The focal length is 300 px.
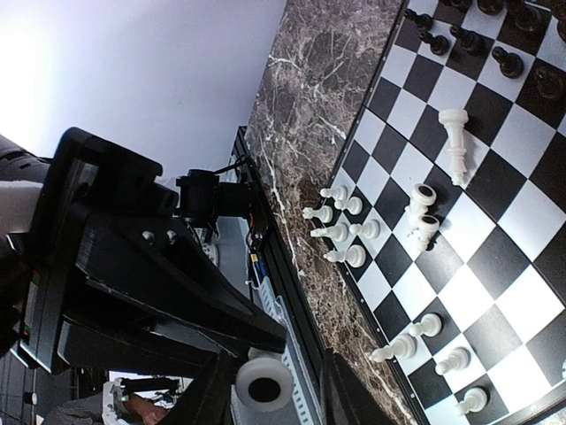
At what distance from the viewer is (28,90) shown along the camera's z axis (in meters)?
0.46

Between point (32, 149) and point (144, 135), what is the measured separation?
29.0 centimetres

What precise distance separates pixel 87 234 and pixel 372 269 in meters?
0.22

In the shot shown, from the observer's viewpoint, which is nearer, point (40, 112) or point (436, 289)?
point (436, 289)

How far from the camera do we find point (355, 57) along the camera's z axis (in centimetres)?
29.4

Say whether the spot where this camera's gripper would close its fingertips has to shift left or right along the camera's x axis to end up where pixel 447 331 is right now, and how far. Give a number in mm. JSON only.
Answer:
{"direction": "right", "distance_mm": 113}

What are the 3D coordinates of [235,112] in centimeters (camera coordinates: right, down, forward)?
(-8.7, -22.5, 65.3)

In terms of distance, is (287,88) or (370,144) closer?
(370,144)

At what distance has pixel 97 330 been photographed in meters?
0.08

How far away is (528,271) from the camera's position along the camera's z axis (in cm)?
12.1

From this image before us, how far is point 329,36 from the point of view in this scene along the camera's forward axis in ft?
1.12

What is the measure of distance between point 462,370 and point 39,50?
0.77 m

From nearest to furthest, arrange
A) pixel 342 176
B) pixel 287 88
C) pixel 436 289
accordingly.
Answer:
pixel 436 289, pixel 342 176, pixel 287 88

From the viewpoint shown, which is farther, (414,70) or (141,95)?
(141,95)

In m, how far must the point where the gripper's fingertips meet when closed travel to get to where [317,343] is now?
0.28

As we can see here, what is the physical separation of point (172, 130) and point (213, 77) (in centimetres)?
15.8

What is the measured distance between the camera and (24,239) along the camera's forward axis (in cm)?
8.4

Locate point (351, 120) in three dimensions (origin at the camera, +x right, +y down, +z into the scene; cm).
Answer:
(8.1, -9.7, 30.3)

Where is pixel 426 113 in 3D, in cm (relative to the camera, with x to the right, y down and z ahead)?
(10.9, -7.1, 19.2)

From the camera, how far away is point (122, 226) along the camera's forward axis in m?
0.09

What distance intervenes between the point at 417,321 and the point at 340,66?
0.28 meters

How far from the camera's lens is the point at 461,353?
0.494 feet

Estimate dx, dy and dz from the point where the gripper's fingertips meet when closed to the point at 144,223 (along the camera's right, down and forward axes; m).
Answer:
(-0.051, -0.048, 0.018)

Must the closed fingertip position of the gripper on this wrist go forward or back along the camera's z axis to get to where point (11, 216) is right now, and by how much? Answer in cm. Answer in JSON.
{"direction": "back", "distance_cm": 1.8}

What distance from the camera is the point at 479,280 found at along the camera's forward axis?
0.492ft

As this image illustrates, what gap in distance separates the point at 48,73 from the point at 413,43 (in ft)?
2.11

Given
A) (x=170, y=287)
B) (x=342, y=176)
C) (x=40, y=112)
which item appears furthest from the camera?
(x=40, y=112)
